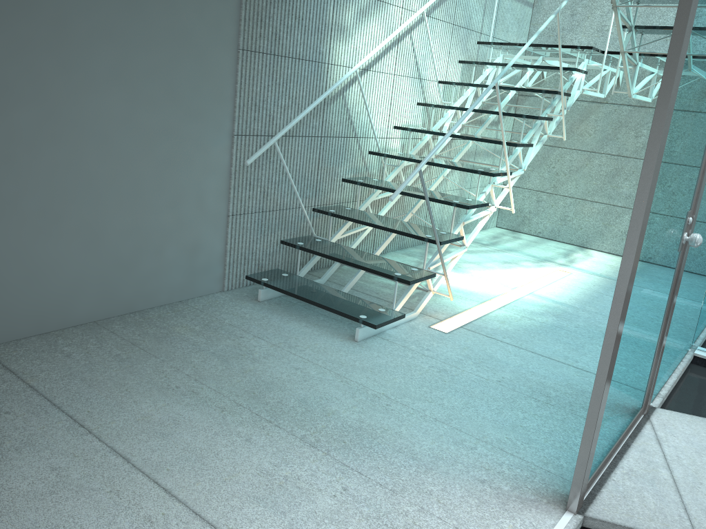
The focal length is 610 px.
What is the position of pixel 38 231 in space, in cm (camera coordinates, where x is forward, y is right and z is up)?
(235, -121, 4)

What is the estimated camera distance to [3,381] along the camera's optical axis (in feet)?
6.78

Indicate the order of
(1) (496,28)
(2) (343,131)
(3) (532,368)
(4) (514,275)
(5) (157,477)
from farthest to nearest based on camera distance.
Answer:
(1) (496,28) > (4) (514,275) > (2) (343,131) > (3) (532,368) > (5) (157,477)

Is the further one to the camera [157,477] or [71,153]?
[71,153]

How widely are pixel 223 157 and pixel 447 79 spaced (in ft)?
6.93

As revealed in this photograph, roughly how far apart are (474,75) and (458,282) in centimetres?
182

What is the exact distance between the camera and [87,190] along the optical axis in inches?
97.1

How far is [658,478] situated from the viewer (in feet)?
6.32

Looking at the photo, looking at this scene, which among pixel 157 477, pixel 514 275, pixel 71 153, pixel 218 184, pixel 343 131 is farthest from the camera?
pixel 514 275

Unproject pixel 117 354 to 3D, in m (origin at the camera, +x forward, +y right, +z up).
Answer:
(2.35, -0.91, -0.43)

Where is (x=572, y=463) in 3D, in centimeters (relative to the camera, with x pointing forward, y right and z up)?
(196, 70, -71)

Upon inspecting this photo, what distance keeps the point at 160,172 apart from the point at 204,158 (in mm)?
247

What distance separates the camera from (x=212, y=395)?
2131 mm

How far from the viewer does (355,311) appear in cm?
278

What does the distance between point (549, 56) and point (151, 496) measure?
4.29 meters

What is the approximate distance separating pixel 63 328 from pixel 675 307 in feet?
8.00

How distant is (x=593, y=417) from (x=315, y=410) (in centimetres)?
91

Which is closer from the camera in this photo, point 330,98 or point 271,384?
point 271,384

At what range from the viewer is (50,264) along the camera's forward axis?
2.42 meters

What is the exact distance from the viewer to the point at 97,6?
2.33 m

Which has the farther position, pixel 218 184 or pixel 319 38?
pixel 319 38

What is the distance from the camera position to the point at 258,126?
3.10 m

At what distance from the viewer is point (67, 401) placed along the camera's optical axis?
6.52 ft
